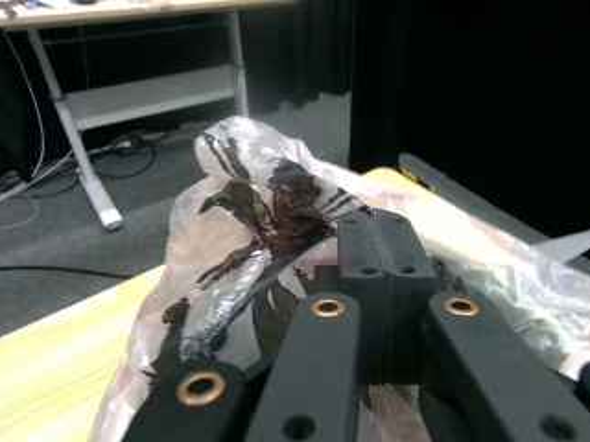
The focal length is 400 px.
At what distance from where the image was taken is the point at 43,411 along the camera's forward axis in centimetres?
38.4

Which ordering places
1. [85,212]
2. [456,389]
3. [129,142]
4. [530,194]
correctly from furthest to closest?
[129,142] → [85,212] → [530,194] → [456,389]

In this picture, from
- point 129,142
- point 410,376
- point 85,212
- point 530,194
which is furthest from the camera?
point 129,142

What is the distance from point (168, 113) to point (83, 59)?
17.64 inches

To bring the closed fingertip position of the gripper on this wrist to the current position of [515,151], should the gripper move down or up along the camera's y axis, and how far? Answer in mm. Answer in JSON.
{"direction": "up", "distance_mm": 233}

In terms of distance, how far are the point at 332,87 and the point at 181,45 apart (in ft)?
3.38

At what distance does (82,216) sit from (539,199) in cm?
166.4

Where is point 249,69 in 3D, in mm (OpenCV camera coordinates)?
(-242, -834, 2220)

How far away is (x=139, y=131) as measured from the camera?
2072mm

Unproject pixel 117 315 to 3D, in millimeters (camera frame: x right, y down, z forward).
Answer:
(-198, 107, 467)

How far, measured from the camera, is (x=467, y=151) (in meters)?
1.40

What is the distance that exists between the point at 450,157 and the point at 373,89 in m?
0.40

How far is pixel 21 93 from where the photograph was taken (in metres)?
1.68

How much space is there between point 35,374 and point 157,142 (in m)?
1.81

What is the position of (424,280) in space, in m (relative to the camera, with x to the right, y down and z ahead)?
(0.027, 0.012, 0.080)

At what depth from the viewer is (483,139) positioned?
1322mm

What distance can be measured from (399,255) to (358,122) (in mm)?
1623

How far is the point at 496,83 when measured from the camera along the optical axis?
3.963ft

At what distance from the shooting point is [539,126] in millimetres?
1141

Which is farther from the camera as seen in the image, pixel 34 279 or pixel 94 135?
pixel 94 135

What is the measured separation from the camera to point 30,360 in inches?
16.79

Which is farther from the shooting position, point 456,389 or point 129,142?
point 129,142

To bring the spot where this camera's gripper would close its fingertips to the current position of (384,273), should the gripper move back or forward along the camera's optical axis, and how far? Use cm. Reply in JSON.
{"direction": "back", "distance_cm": 2.9}

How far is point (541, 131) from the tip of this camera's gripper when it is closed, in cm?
129.1

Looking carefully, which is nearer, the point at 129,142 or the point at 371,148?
the point at 371,148

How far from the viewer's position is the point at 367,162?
1.72 metres

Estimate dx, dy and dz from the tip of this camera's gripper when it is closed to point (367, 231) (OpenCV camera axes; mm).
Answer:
(1, -5, -2)
